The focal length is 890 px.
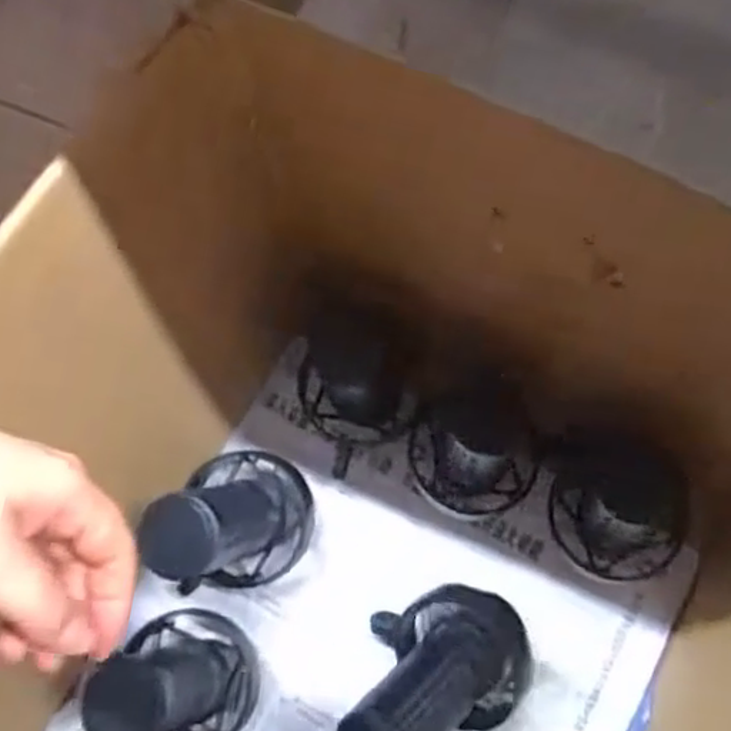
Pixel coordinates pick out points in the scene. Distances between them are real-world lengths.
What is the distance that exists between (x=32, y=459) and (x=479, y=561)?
1.512ft

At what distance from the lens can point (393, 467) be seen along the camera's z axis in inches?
28.72

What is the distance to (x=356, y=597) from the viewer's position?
71.9 cm

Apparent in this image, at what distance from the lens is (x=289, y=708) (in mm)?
689

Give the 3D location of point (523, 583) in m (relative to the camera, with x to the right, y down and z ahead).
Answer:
(0.124, 0.170, 0.701)

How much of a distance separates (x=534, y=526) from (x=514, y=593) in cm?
5.4

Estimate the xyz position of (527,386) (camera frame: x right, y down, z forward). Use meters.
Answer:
(0.123, 0.016, 0.668)

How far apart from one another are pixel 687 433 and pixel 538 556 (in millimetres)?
170

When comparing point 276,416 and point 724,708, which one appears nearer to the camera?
point 724,708

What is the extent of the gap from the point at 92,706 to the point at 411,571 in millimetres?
263

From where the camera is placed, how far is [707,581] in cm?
57.5

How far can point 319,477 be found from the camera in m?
0.734

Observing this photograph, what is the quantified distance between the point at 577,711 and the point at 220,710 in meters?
0.260

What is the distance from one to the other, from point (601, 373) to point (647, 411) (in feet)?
0.145

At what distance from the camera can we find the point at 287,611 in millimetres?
717

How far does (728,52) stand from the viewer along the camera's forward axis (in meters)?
0.866

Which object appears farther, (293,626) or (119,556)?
(293,626)

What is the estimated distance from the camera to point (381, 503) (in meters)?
0.729

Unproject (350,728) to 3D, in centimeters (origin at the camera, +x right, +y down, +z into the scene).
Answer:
(-0.9, 22.3, 56.3)

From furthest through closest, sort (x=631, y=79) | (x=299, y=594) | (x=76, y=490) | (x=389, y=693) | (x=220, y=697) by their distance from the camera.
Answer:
(x=631, y=79), (x=299, y=594), (x=220, y=697), (x=389, y=693), (x=76, y=490)

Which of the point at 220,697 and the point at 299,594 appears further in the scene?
the point at 299,594

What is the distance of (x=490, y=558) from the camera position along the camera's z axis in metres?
0.710

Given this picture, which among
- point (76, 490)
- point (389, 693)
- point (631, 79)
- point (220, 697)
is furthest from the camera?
point (631, 79)
